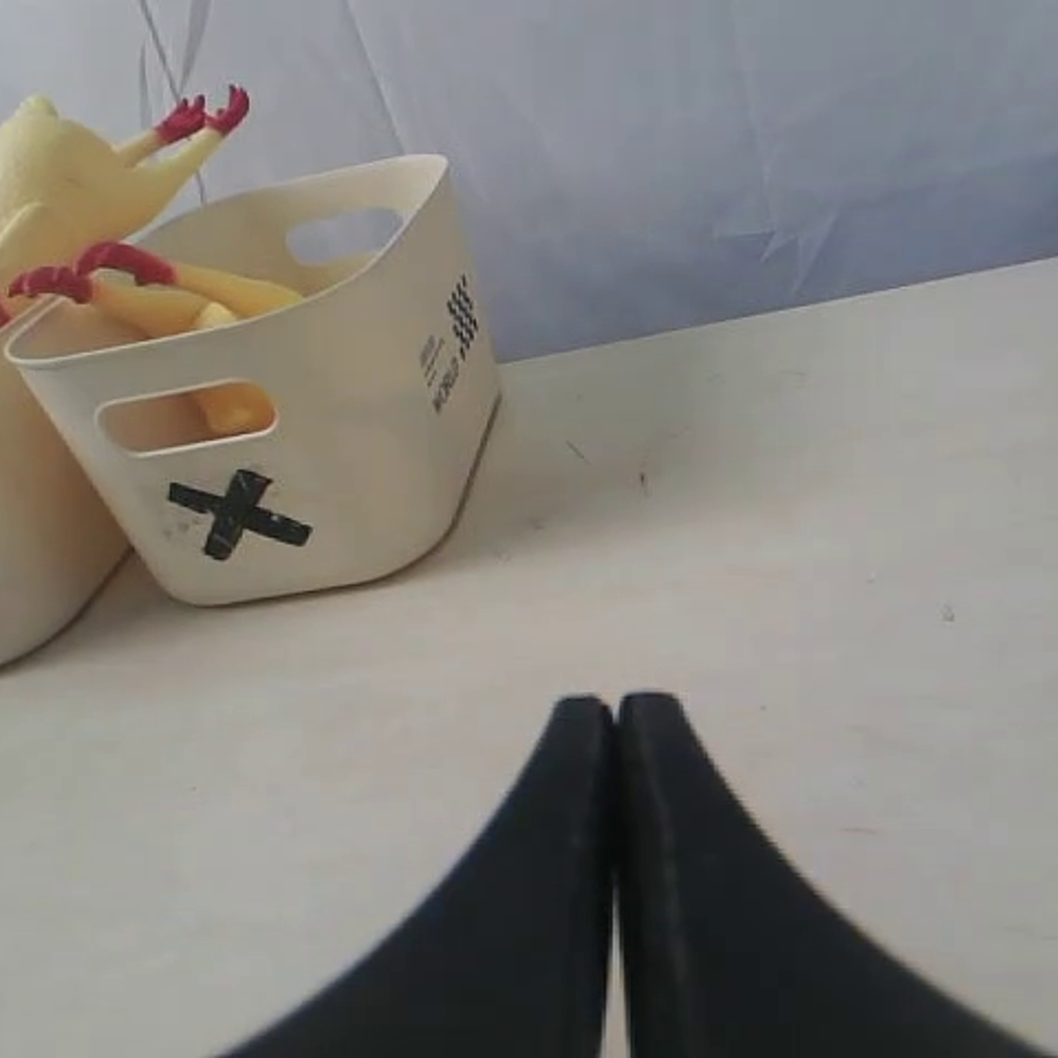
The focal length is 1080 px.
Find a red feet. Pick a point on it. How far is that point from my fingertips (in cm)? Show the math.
Where the fingertips would meet: pixel (611, 771), depth ≈ 12.0 cm
Red feet: pixel (106, 254), depth ≈ 48.2 cm
Ahead = object depth - fingertip depth = 48.2 - 12.0 = 36.2 cm
Right of the fingertips ≈ -22.4 cm
Down from the fingertips ≈ -13.3 cm
Total distance = √(ahead² + right² + down²) = √(36.2² + (-22.4)² + (-13.3)²) = 44.6 cm
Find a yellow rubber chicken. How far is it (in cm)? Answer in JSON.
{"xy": [175, 298], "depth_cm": 54.5}
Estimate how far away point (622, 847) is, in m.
0.10
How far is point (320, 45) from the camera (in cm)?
75.3
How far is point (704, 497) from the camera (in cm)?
52.0
